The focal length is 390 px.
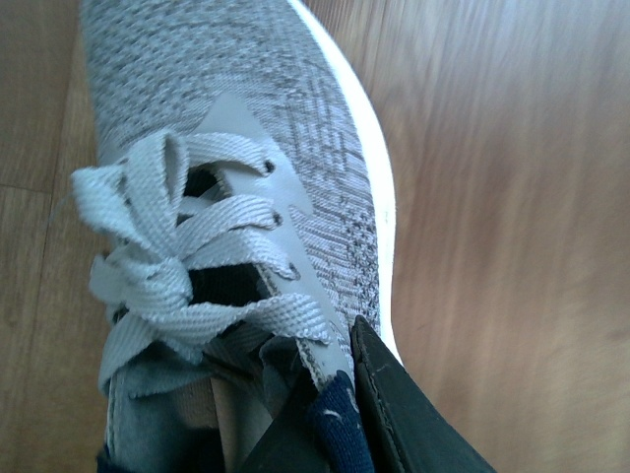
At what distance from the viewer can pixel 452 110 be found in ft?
0.850

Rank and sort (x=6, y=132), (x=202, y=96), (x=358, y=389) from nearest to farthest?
1. (x=358, y=389)
2. (x=202, y=96)
3. (x=6, y=132)

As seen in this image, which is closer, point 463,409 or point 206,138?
point 206,138

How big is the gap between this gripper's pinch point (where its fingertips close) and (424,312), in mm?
178

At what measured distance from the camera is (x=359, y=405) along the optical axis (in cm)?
7.8

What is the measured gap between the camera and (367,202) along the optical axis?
113 millimetres

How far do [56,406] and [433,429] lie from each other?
0.265 meters

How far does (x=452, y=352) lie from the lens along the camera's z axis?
26.7 cm

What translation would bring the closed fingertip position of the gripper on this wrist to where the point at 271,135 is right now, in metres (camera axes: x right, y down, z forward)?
(-0.019, -0.050, 0.001)

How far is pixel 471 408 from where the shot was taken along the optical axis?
10.64 inches

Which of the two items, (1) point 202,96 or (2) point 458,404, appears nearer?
(1) point 202,96

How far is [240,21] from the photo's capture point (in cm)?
10.8

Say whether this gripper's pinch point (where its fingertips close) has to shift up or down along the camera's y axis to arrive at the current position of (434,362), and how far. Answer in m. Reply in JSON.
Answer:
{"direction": "down", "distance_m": 0.060}

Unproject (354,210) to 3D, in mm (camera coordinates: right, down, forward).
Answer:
(11, -9, 110)

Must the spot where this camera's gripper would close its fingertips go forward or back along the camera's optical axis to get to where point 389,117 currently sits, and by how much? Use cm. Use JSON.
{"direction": "forward", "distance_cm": 15.4}

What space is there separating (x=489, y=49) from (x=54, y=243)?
305 mm

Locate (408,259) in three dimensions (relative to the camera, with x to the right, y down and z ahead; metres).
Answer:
(0.062, 0.012, 0.261)

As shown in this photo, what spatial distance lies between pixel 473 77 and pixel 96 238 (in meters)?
0.264

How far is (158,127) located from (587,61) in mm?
297

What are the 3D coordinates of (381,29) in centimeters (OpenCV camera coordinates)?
(4.3, -13.7, 25.1)

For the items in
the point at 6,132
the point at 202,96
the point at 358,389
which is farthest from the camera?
the point at 6,132

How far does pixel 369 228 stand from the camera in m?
0.112

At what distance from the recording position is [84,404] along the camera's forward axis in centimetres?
24.4

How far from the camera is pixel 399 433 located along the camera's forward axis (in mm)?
62

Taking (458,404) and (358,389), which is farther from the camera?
(458,404)

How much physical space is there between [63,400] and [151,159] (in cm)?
24.1

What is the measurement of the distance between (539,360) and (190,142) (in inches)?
11.29
